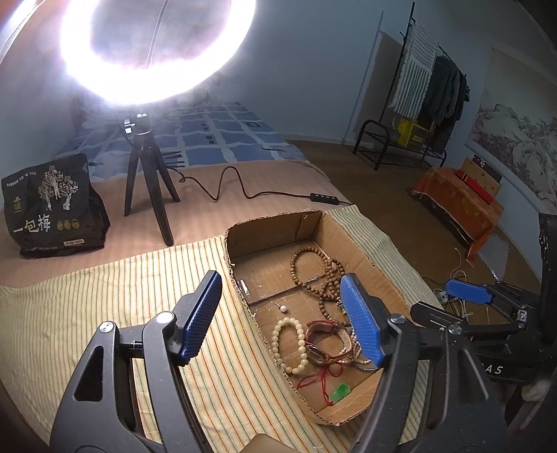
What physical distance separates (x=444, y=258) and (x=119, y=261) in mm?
1385

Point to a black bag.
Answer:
[52,209]

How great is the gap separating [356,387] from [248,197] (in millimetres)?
389

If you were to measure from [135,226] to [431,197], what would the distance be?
66.80 inches

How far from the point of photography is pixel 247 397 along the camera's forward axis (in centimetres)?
16.7

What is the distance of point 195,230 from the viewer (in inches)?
13.56

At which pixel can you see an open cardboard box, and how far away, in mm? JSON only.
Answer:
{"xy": [275, 223], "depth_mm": 310}

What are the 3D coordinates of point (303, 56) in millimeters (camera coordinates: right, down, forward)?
(191, -1273, 1317)

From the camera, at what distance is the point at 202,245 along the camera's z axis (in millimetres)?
317

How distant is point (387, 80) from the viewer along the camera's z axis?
1.657 meters

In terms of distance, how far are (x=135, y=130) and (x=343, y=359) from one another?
1.318 feet

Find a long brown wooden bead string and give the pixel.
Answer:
(293, 268)

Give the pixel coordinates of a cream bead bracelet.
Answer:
(275, 340)

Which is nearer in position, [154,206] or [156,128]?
[154,206]

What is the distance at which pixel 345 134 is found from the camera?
6.467ft

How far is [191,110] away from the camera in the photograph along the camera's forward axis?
90.2 cm

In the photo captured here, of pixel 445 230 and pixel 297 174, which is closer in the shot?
pixel 297 174

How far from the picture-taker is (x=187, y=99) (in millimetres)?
850

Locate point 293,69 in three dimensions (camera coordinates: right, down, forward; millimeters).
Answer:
(118, -1176, 1375)

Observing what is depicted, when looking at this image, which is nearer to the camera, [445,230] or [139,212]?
[139,212]

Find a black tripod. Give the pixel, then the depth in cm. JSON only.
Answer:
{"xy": [146, 167], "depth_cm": 26.1}

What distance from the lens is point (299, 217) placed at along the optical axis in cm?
32.6
